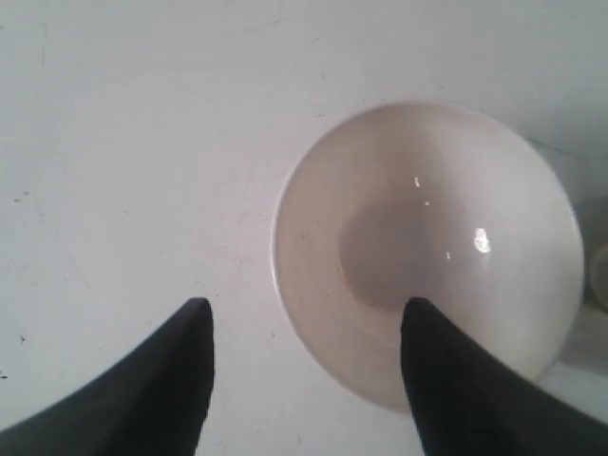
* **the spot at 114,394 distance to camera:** 75 mm
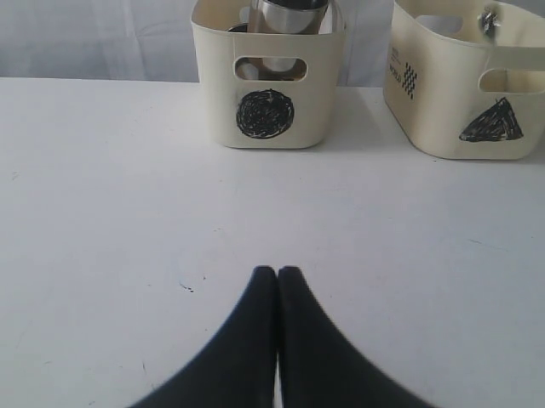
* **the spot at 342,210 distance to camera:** 427 mm
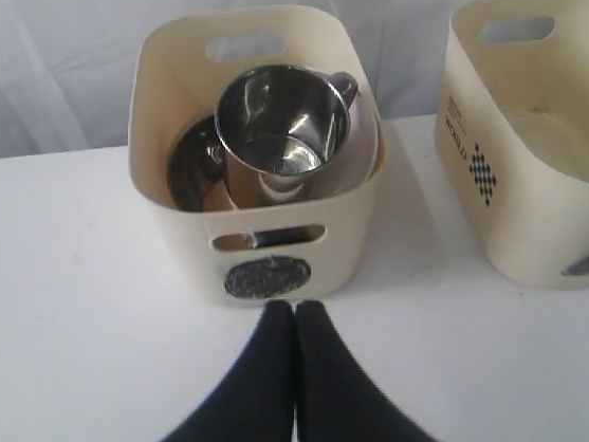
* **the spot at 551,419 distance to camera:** 383 mm
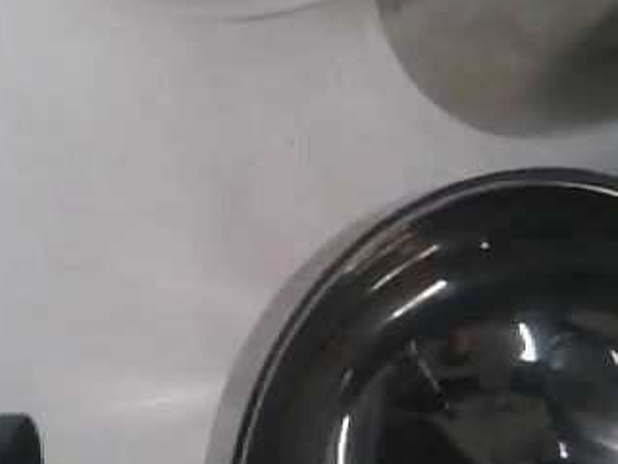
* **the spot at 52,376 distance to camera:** 189 mm
